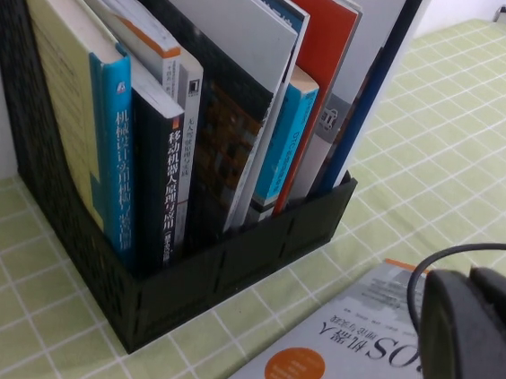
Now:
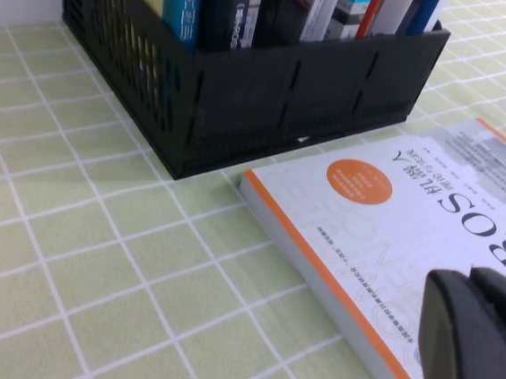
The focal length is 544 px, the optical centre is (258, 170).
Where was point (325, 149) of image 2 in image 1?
[259, 289]
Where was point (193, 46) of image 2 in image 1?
[132, 254]
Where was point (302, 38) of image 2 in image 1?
[225, 230]
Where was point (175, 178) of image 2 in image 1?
[129, 352]
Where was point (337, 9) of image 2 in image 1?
[253, 200]
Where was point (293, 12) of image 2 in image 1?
[216, 208]
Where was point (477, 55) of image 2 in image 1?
[398, 143]
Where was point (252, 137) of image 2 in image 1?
[192, 305]
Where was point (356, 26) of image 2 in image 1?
[271, 208]
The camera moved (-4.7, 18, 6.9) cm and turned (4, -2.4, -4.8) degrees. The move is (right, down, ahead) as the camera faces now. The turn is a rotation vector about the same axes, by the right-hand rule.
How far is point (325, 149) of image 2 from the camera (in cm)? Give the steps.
Same point in image 1: (259, 289)
Lens distortion: small
Corrected for the turn = (259, 289) rotated by (-4, 2.4, 4.8) degrees = (270, 330)
Disparity in y = 330 - 149 = 181 px
Pixels from centre = 330 - 170 = 160 px
Depth = (focal length * move down - pixels from centre * move ahead) / disparity = (544 * 18 - 160 * 6.9) / 181 = (9792 - 1104) / 181 = 8688 / 181 = 48.0 cm
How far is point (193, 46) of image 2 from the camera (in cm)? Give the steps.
Same point in image 1: (132, 254)
Lens distortion: small
Corrected for the turn = (132, 254) rotated by (-4, 2.4, 4.8) degrees = (146, 282)
Disparity in y = 282 - 46 = 236 px
Pixels from centre = 282 - 170 = 112 px
Depth = (focal length * move down - pixels from centre * move ahead) / disparity = (544 * 18 - 112 * 6.9) / 236 = (9792 - 772.8) / 236 = 9019.2 / 236 = 38.2 cm
